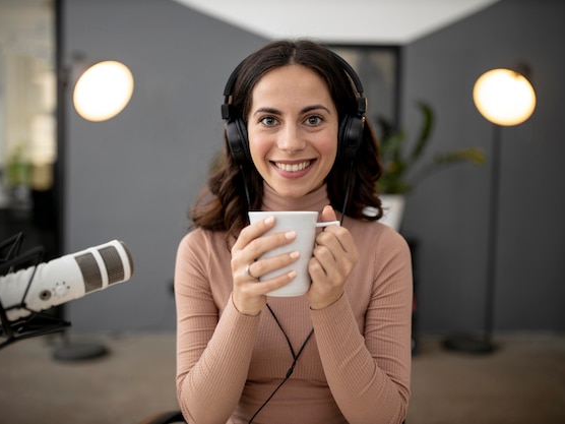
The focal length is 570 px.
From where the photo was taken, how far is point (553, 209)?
416 cm

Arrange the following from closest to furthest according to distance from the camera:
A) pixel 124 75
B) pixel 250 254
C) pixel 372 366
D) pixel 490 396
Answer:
pixel 250 254
pixel 372 366
pixel 124 75
pixel 490 396

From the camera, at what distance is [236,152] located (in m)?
1.16

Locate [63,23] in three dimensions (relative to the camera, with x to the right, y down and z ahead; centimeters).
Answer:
(-152, -130, 395)

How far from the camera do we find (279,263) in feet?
2.56

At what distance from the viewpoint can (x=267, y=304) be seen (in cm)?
120

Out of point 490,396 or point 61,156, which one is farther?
point 61,156

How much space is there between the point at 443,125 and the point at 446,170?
0.32m

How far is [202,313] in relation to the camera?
3.76 ft

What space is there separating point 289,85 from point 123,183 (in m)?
3.19

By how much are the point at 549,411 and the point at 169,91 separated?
10.0ft

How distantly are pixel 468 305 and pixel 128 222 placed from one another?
2.54 meters

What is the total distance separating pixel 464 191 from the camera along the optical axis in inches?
162

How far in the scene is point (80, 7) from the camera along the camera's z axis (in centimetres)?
394

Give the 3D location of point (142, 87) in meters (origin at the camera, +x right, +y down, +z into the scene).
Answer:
(-0.98, -0.87, 4.03)

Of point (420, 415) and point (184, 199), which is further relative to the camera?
point (184, 199)

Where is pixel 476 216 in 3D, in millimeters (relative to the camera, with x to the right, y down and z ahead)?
(1389, 29, 4117)

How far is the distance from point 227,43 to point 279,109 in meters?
3.14

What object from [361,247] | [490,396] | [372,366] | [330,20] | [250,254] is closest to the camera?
[250,254]

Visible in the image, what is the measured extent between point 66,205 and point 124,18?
54.0 inches

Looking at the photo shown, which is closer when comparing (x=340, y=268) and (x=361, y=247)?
(x=340, y=268)

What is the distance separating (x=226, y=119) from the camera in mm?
1163

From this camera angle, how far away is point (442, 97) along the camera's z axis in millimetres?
4057
